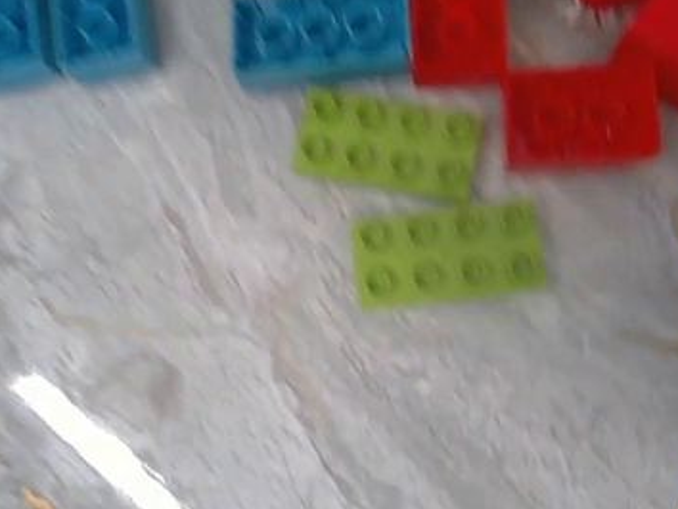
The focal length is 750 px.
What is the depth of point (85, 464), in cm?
27.8
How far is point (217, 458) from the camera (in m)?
0.269
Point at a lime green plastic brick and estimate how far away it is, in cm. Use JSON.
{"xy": [474, 251], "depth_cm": 25.5}
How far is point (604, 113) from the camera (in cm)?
24.3
